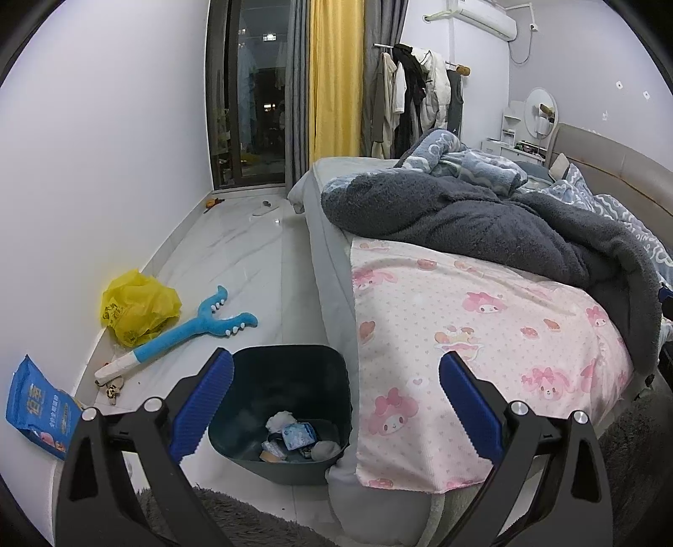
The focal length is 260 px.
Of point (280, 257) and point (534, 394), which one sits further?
point (280, 257)

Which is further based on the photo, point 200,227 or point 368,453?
point 200,227

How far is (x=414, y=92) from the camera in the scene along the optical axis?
1.495 meters

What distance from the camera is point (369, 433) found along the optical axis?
0.239m

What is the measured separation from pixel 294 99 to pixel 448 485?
83.96 inches

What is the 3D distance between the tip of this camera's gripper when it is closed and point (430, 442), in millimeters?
152

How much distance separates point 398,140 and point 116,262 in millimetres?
1976

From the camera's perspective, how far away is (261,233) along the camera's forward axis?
1502 mm

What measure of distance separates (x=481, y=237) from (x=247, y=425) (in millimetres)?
600

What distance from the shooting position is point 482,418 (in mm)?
67

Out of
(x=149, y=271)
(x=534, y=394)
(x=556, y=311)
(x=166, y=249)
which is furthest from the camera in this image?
(x=166, y=249)

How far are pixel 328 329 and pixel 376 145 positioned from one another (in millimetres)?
1701

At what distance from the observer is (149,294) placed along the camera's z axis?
77.7 cm

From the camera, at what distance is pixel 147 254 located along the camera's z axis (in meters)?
1.058

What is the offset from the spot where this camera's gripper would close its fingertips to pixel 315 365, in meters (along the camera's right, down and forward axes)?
(-0.037, 0.129, 0.347)

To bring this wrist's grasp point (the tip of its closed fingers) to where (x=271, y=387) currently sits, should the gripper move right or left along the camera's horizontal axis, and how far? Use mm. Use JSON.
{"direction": "left", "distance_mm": 136}

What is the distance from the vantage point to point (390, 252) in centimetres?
42.3

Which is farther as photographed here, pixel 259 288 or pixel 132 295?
pixel 259 288

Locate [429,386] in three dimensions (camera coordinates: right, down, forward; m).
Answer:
(0.091, 0.103, 0.225)

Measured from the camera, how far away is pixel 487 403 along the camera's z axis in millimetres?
69

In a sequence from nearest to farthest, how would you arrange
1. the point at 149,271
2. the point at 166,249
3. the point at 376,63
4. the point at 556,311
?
the point at 556,311, the point at 149,271, the point at 166,249, the point at 376,63

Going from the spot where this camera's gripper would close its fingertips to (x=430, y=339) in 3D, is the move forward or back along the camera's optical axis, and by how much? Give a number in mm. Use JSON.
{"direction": "forward", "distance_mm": 133}

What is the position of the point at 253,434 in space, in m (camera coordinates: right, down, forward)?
(-0.190, 0.361, 0.504)

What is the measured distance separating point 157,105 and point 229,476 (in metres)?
1.690

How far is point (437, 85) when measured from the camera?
1.511 meters

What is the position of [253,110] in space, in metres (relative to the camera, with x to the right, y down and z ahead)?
(-0.738, -1.538, 1.909)

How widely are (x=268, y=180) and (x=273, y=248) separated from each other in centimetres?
114.9
